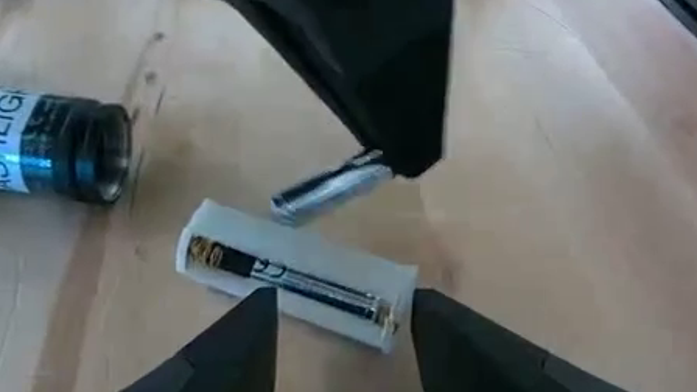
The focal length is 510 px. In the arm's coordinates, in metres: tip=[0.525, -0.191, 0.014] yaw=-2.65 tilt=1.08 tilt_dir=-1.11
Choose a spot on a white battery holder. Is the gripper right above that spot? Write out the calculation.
White battery holder: at (291, 280)
Spot straight below the gripper: (346, 306)
Offset right in the picture ≈ -0.012 m
Offset up in the picture ≈ 0.005 m
Picture right, in the arm's axes = (cos(yaw), sin(yaw)) = (cos(-2.65), sin(-2.65)) = (-0.882, -0.472)
Picture up, in the arm's axes = (-sin(yaw), cos(yaw)) = (0.472, -0.882)
Move = offset right × picture right + offset up × picture up = -0.012 × (-0.882, -0.472) + 0.005 × (0.472, -0.882) = (0.013, 0.001) m
Goal = tip + move = (0.525, -0.191) + (0.013, 0.001) = (0.538, -0.190) m
Length of the move = √(0.013² + 0.001²) = 0.013 m
Lined up (within 0.02 m)? 0.013 < 0.02, so yes
